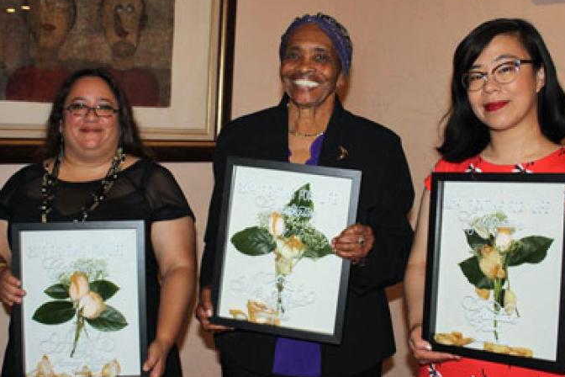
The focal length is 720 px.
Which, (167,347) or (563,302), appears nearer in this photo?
(563,302)

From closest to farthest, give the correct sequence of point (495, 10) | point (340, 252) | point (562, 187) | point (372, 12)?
point (562, 187) < point (340, 252) < point (495, 10) < point (372, 12)

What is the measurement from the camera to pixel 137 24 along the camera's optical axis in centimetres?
311

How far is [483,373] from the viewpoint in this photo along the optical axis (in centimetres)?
169

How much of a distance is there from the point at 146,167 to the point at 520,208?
1.06m

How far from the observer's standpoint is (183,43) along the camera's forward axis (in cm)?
327

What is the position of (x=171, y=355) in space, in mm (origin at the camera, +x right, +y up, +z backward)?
(-330, -495, -2134)

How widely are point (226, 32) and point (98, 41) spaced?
0.64 metres

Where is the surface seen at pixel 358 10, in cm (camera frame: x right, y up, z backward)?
(39, 91, -369)

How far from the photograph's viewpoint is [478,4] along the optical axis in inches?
122

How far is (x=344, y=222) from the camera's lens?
1861mm

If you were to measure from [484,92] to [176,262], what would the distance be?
37.8 inches

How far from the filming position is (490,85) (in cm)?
166

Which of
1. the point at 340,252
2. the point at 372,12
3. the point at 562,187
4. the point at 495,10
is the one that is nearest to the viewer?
the point at 562,187

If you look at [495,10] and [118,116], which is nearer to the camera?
[118,116]

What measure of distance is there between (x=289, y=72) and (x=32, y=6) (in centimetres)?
126

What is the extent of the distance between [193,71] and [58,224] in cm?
159

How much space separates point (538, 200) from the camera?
1.57 metres

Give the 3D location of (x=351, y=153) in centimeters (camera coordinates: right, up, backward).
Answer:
(20, 10, -206)

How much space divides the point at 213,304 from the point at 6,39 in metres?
1.46

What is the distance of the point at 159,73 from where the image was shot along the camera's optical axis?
322cm

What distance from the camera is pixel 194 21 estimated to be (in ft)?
10.8
